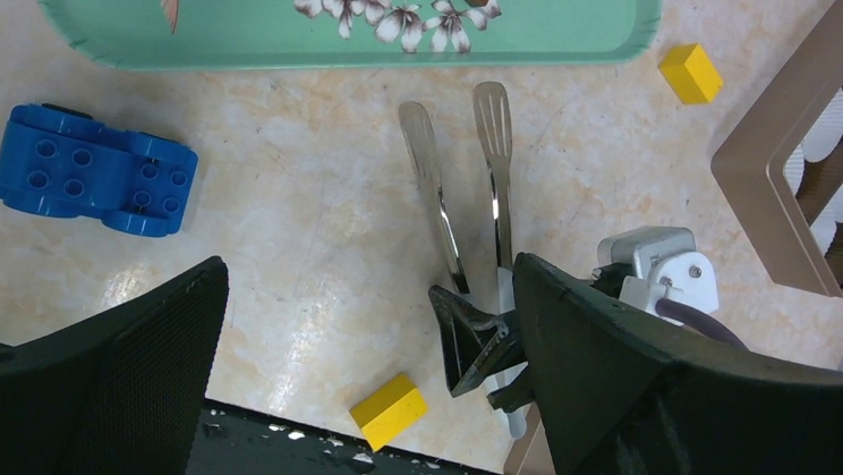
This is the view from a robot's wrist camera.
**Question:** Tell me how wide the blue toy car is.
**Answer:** I'd put it at 5.0 cm.

